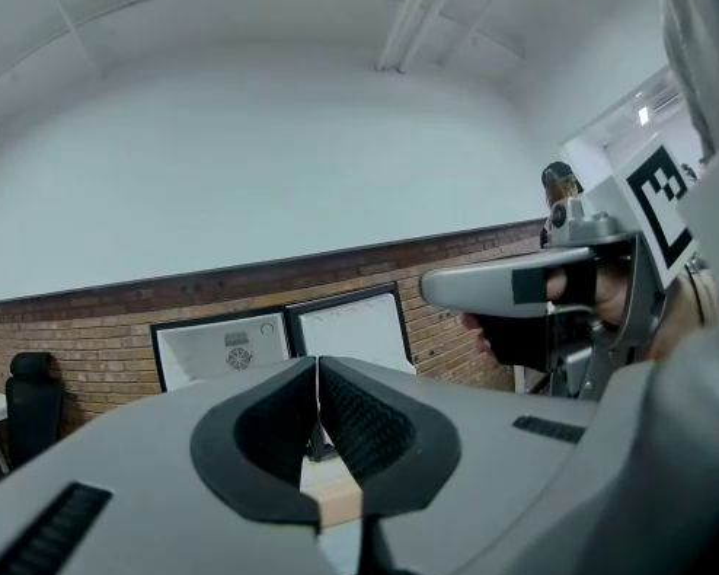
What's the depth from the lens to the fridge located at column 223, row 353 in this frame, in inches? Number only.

27.6

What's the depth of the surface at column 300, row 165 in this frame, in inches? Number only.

36.0

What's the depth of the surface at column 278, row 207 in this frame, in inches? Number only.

34.3

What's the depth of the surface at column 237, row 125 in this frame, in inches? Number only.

31.7

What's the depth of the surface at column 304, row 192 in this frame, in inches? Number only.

36.1

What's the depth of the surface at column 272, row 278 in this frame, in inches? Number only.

38.6

